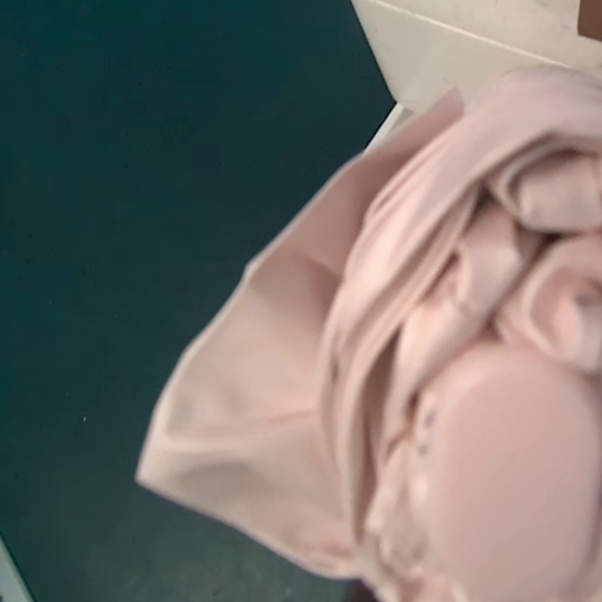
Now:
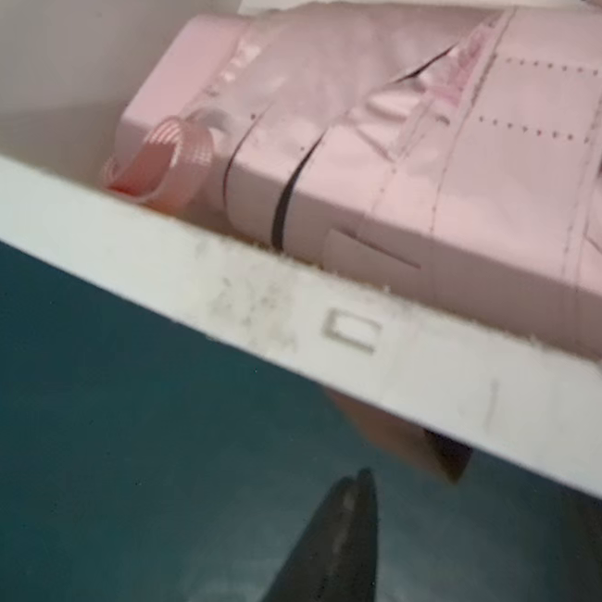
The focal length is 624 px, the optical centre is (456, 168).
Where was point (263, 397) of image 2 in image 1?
hidden
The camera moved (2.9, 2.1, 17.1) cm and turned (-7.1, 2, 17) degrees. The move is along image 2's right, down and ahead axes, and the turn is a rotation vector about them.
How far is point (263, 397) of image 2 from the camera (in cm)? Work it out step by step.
Same point in image 1: hidden, so can't triangulate
Depth ≈ 17.2 cm
